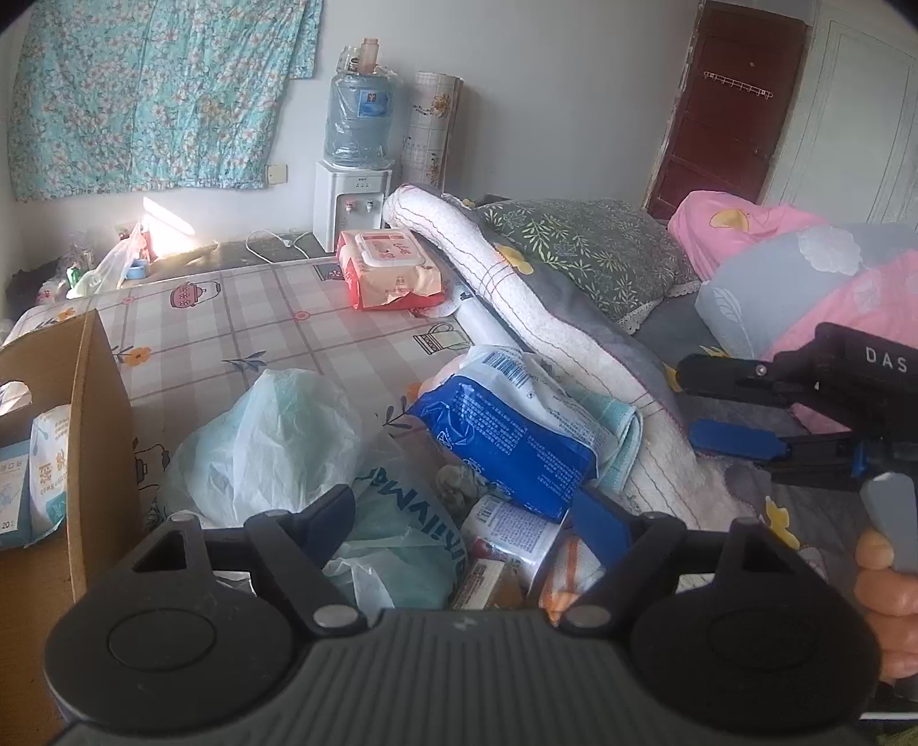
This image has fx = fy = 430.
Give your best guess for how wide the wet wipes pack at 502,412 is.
11.8 cm.

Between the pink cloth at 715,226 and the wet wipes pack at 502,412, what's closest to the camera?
The wet wipes pack.

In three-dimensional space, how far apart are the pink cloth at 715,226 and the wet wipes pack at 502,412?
62.9 cm.

